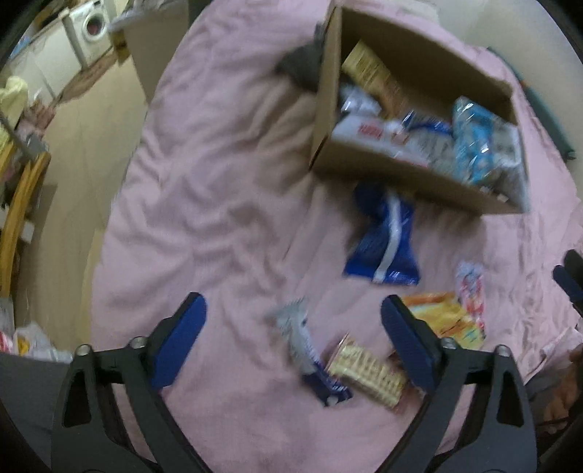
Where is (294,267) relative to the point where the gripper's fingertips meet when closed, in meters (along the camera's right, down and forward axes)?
(0.002, -0.006, 0.054)

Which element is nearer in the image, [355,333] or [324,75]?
[355,333]

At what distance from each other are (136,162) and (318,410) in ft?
1.028

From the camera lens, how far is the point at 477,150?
6.36 inches

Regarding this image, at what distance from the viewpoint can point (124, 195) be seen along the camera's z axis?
0.182 meters

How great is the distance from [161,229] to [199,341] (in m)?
0.099

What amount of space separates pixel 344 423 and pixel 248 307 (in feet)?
0.435

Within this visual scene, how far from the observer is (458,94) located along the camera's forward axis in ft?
0.712

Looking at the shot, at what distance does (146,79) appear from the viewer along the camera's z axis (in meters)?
0.579

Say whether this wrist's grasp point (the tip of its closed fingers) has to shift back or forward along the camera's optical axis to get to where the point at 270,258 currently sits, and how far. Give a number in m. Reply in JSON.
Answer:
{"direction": "forward", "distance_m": 0.055}

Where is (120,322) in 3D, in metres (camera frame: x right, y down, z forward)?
(-0.135, 0.069, 0.126)

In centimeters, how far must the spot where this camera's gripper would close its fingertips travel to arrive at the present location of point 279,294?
5.0

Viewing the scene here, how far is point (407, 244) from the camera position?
177 millimetres

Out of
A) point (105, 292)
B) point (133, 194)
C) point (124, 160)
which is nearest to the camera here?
point (105, 292)

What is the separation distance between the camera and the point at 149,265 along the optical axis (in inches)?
6.14

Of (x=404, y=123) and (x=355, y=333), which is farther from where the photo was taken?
(x=404, y=123)

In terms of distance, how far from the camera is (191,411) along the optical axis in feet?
0.390

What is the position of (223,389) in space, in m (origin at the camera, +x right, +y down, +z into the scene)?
(-0.053, 0.119, 0.136)

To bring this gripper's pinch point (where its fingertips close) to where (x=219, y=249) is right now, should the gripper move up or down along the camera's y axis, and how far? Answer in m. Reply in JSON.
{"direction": "up", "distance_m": 0.021}

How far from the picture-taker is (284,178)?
0.208 meters

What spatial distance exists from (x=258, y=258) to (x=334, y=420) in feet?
0.510

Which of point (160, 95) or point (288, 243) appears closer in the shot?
point (288, 243)

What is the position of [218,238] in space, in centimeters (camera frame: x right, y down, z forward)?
(-6.3, 0.4, 18.5)

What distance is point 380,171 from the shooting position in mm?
182

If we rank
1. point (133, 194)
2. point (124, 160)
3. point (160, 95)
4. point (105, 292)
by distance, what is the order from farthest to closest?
point (124, 160) > point (160, 95) > point (133, 194) > point (105, 292)

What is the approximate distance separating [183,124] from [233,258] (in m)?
0.174

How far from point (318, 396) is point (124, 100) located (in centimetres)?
150.1
